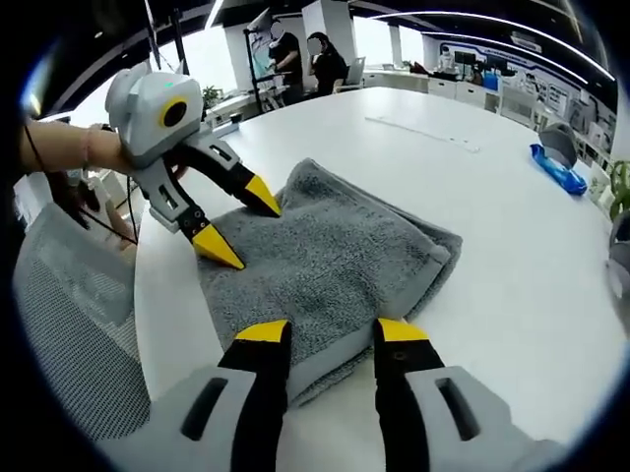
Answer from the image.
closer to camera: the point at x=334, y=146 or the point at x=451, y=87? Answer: The point at x=334, y=146
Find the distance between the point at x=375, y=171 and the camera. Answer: Approximately 274 mm
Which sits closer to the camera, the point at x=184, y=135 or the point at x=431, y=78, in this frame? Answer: The point at x=184, y=135
